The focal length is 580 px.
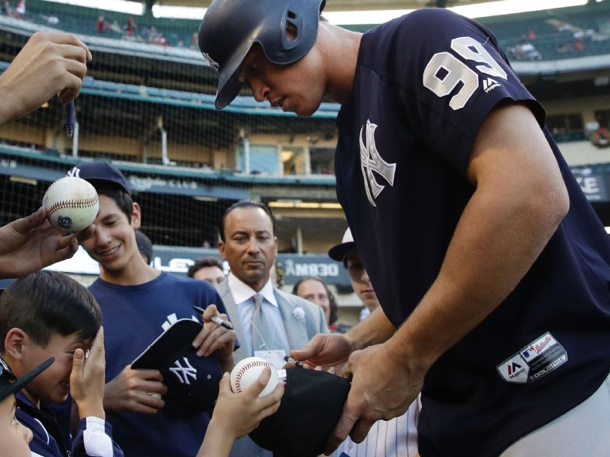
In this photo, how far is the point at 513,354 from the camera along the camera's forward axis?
1.40 meters

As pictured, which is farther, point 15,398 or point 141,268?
point 141,268

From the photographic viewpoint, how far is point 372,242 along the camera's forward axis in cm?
167

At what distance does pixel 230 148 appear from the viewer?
29730 mm

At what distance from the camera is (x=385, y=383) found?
138 cm

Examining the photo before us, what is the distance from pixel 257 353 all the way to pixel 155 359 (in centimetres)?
169

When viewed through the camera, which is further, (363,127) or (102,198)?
(102,198)

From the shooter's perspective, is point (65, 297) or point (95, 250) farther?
point (95, 250)

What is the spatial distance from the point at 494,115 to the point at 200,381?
1.55 m

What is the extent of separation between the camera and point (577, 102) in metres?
30.7

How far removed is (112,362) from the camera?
8.32 ft

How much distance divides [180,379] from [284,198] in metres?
26.2

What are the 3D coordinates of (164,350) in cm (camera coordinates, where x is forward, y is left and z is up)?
(213, 53, -46)

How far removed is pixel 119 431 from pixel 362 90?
1684mm

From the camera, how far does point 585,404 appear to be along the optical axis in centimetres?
136

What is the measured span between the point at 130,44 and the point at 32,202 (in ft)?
29.6

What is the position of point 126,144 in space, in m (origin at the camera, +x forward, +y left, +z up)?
(27.32, 8.59, 4.06)

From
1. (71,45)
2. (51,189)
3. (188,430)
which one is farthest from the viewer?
(188,430)

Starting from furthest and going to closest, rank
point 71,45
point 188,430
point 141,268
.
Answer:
1. point 141,268
2. point 188,430
3. point 71,45

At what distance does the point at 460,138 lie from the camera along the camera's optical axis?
1.32 m

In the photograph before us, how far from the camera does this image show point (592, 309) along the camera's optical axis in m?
1.40

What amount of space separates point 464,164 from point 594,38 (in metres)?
34.8

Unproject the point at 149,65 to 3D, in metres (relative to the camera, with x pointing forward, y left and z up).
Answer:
(27.25, 7.42, 7.80)
